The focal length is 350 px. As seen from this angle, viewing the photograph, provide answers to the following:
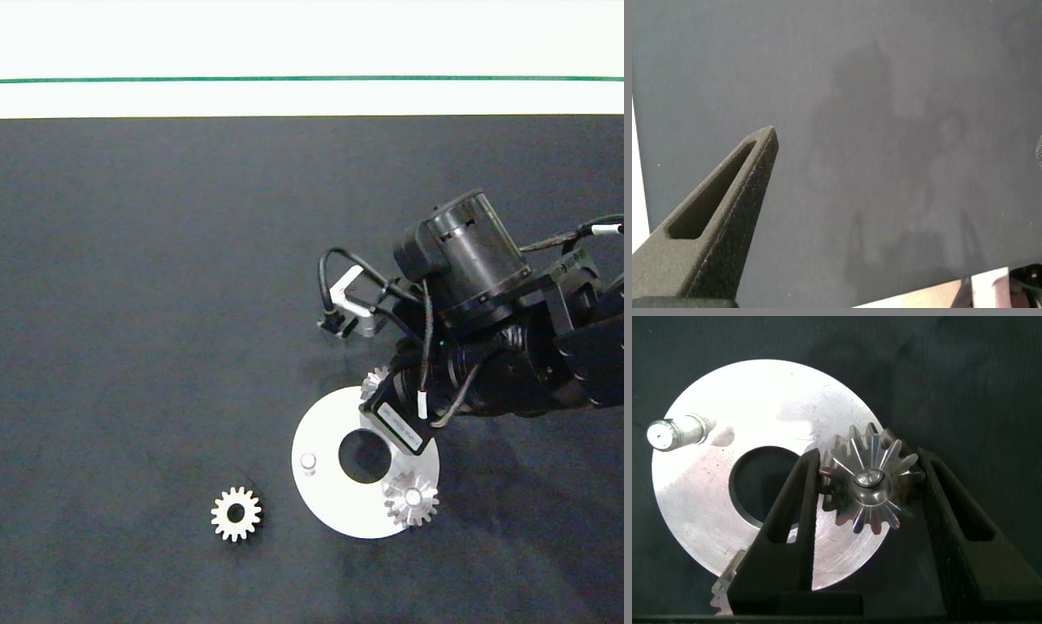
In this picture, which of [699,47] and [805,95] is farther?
[699,47]

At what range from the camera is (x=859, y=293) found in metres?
0.331

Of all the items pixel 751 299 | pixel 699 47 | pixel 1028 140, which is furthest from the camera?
pixel 699 47

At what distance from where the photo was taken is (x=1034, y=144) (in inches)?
12.63

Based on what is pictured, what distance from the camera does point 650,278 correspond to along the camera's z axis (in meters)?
0.072

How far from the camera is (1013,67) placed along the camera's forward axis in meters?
0.338

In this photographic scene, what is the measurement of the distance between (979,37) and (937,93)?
76 mm

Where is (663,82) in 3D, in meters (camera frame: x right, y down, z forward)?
(-0.193, -0.080, 0.411)

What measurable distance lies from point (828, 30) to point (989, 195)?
246 millimetres

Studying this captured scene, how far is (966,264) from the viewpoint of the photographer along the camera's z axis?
0.316 metres

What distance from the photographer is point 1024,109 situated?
0.329 meters

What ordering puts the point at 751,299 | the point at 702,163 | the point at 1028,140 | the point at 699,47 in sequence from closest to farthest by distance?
1. the point at 1028,140
2. the point at 751,299
3. the point at 702,163
4. the point at 699,47

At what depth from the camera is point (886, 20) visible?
0.374 meters

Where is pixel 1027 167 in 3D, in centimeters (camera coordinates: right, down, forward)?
(18.7, 1.4, 31.9)

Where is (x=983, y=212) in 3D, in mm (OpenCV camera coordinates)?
(142, 57, 320)

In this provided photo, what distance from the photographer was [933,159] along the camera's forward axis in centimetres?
33.9

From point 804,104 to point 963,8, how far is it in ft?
0.662

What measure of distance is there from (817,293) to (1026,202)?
0.723 ft

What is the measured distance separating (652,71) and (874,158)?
10.72 inches

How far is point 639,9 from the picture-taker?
0.435 meters

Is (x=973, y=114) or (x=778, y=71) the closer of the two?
(x=973, y=114)

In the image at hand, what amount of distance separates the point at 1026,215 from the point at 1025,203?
0.037ft

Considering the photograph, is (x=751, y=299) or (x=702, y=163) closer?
(x=751, y=299)
